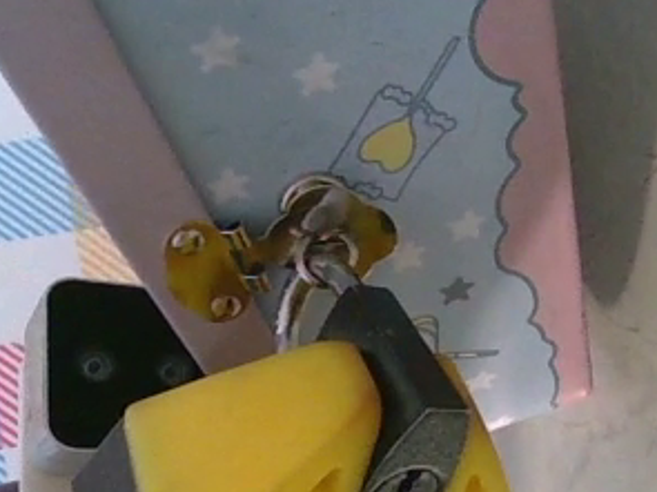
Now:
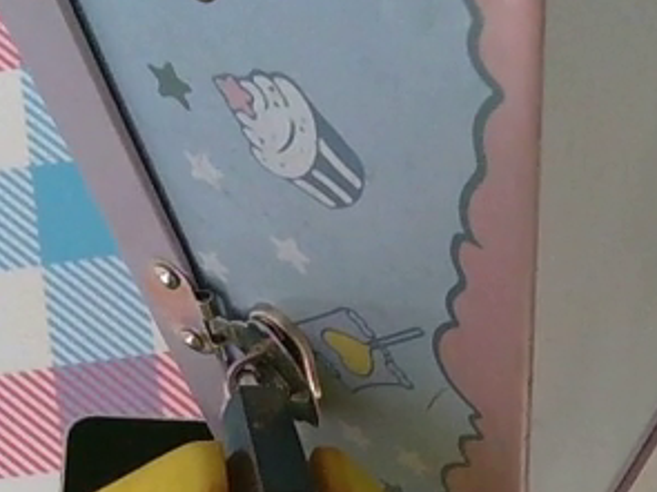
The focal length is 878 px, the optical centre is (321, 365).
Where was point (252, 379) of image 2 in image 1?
moved
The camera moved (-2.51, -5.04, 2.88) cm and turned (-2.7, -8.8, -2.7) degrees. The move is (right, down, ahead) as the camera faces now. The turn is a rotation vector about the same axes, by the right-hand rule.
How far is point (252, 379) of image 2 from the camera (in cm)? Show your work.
In image 1: it moved, so can't triangulate
Depth ~ 13.2 cm
